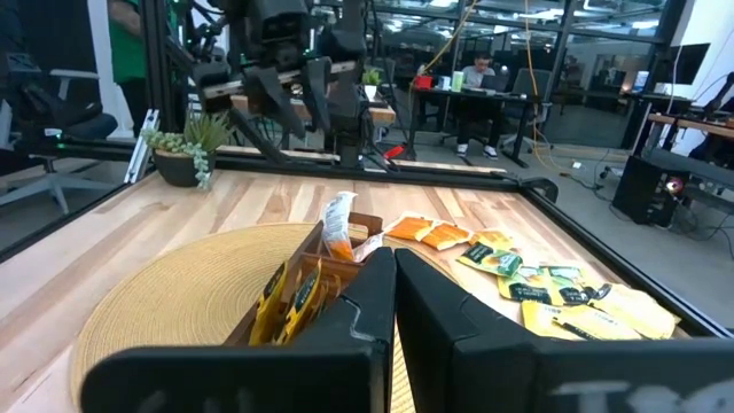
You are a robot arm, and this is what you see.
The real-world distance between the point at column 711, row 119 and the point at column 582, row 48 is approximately 1.69 meters.
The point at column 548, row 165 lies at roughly 4.29 meters from the camera.
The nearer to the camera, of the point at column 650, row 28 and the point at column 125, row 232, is the point at column 125, row 232.
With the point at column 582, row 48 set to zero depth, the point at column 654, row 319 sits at -3.86 meters.
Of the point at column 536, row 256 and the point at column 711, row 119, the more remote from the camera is the point at column 711, row 119.
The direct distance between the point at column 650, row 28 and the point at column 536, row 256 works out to 5.09 meters.
